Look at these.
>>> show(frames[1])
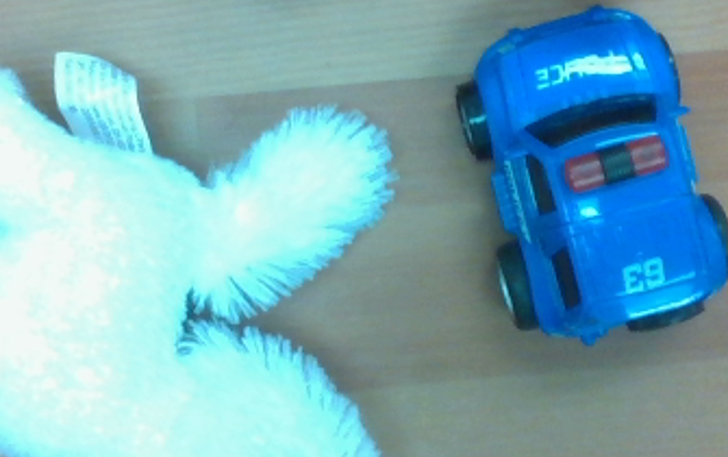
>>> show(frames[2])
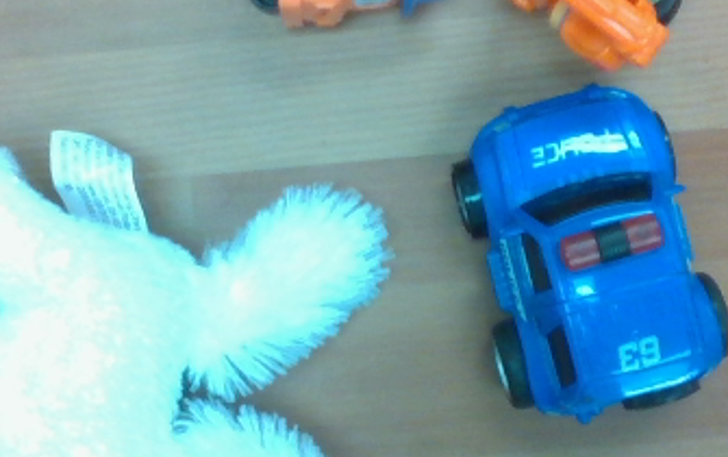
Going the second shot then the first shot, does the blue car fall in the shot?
no
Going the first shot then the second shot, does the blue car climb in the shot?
no
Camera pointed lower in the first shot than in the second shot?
yes
